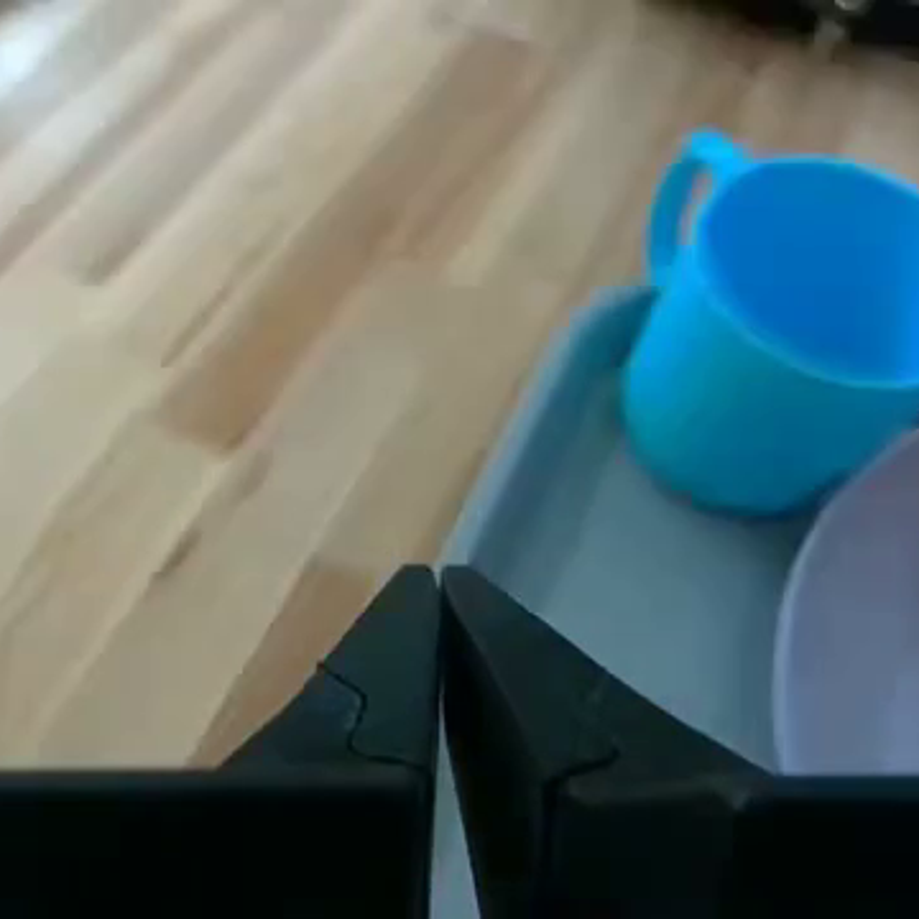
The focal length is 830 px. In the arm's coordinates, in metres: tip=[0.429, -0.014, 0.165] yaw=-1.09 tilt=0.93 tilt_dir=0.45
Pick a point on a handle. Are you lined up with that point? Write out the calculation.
Handle: pixel (713, 154)
Where the gripper would land if it went straight down: (386, 826)
Gap right in the picture ≈ 0.103 m
Gap up in the picture ≈ 0.187 m
Picture right, in the arm's axes = (cos(yaw), sin(yaw)) = (cos(-1.09), sin(-1.09)) = (0.462, -0.887)
Picture up, in the arm's axes = (-sin(yaw), cos(yaw)) = (0.887, 0.462)
Move = gap right × picture right + gap up × picture up = 0.103 × (0.462, -0.887) + 0.187 × (0.887, 0.462) = (0.213, -0.005) m
Target = tip + move = (0.429, -0.014) + (0.213, -0.005) = (0.642, -0.019) m
Distance to move = √(0.213² + (-0.005)²) = 0.213 m
Lined up (within 0.02 m)? 0.213 ≥ 0.02, so no
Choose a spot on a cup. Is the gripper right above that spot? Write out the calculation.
Cup: pixel (828, 315)
Where the gripper would land if it went straight down: (386, 826)
Gap right in the picture ≈ 0.140 m
Gap up in the picture ≈ 0.141 m
Picture right, in the arm's axes = (cos(yaw), sin(yaw)) = (cos(-1.09), sin(-1.09)) = (0.462, -0.887)
Picture up, in the arm's axes = (-sin(yaw), cos(yaw)) = (0.887, 0.462)
Move = gap right × picture right + gap up × picture up = 0.140 × (0.462, -0.887) + 0.141 × (0.887, 0.462) = (0.190, -0.059) m
Target = tip + move = (0.429, -0.014) + (0.190, -0.059) = (0.619, -0.073) m
Distance to move = √(0.190² + (-0.059)²) = 0.199 m
Lined up (within 0.02 m)? 0.199 ≥ 0.02, so no
